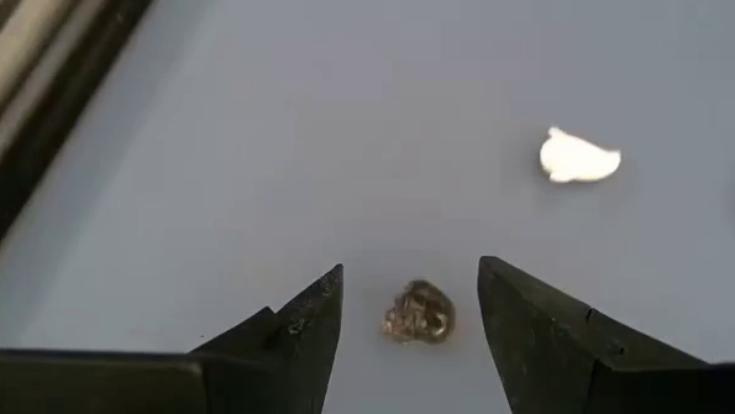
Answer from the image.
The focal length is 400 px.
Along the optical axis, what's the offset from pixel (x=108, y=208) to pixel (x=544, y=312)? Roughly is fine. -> -3 in
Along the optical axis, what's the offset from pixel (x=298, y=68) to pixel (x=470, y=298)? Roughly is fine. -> -1 in
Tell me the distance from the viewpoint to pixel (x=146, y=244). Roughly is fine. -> 6 in
